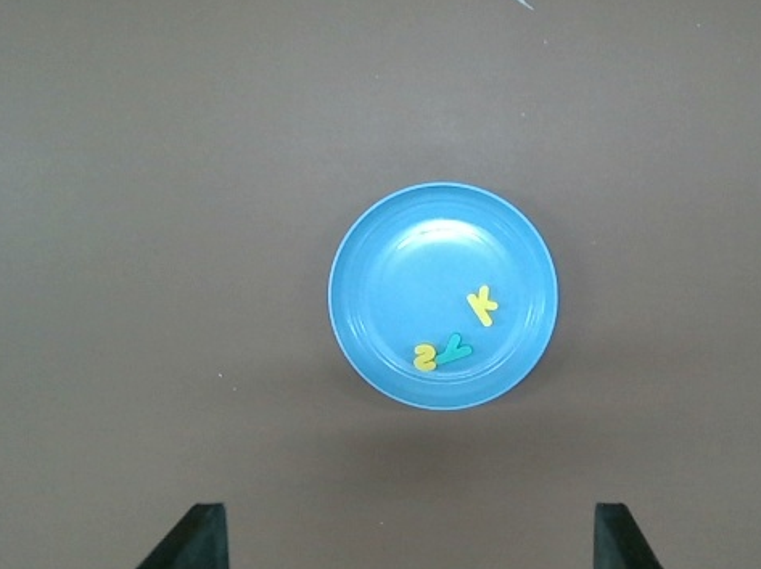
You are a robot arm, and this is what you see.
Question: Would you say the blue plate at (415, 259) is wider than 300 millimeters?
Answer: no

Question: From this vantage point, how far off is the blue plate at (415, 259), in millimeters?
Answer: Along the camera's viewing axis, the blue plate at (415, 259) is 554 millimeters out.

